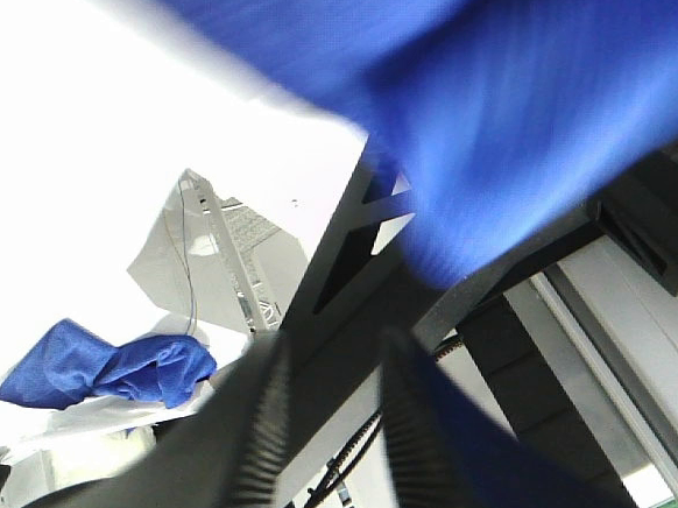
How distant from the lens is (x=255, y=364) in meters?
0.101

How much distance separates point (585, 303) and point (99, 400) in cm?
59.2

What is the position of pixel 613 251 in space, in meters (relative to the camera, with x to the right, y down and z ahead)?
(0.166, -0.002, 0.354)

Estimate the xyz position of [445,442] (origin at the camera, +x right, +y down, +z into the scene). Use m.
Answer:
(0.014, 0.025, 0.078)

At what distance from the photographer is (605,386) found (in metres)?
0.387

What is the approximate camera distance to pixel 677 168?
9.53 inches

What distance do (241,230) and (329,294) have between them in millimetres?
1643

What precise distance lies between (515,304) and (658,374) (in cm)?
9.5

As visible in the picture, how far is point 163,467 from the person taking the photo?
72 millimetres

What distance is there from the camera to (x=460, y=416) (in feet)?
0.279

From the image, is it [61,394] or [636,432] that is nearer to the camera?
[636,432]

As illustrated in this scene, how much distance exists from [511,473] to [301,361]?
215mm

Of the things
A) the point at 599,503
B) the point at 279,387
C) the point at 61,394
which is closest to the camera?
the point at 599,503

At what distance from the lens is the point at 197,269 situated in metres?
0.941

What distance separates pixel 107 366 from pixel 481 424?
70.5 centimetres

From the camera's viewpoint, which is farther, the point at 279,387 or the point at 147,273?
the point at 147,273

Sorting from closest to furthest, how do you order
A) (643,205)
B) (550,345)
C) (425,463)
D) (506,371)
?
(425,463) → (643,205) → (506,371) → (550,345)

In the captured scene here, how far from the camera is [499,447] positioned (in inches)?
3.03

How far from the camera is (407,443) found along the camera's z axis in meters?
0.098

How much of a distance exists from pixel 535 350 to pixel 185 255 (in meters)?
0.693

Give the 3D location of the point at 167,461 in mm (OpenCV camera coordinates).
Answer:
(-21, 26, 73)

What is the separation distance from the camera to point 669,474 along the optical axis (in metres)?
0.362
